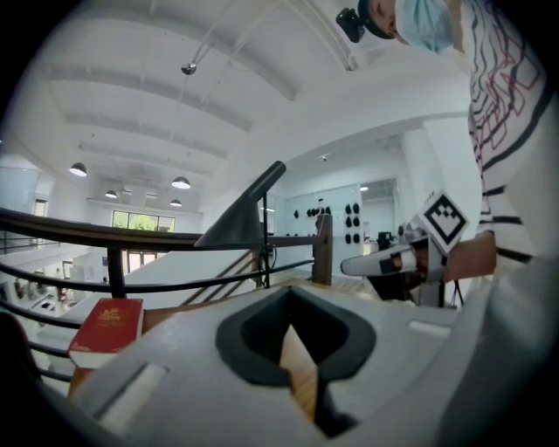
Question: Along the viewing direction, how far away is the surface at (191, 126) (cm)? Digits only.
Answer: 276.4

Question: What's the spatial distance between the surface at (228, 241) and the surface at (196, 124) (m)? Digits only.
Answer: 4.352

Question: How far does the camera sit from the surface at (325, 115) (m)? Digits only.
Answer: 1.565

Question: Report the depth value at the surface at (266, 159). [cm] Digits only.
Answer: 243.3

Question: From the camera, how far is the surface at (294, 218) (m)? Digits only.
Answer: 4.566

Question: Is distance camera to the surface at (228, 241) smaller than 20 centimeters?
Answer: no

